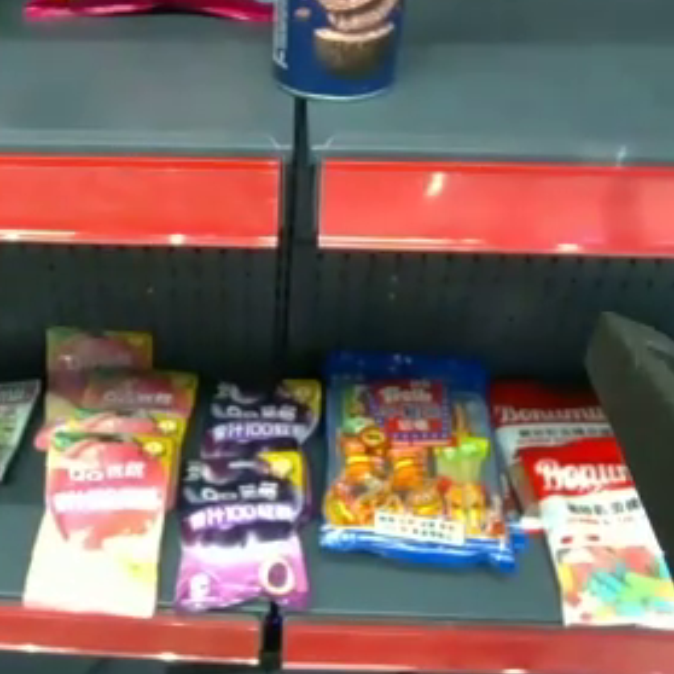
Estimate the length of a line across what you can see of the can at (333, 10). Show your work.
True span ≈ 6.2 cm
Endpoints: (277, 9), (402, 13)
Apparent span = √((402 - 277)² + (13 - 9)²) = 125 px
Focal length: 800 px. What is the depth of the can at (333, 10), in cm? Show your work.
Distance from the camera = focal length × true span / apparent span = 800 × 6.2 / 125 = 39.7 cm
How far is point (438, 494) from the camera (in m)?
0.690
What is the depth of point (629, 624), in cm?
63.5
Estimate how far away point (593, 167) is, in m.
0.355
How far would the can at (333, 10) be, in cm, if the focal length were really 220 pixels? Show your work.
Distance from the camera = focal length × true span / apparent span = 220 × 6.2 / 125 = 10.9 cm
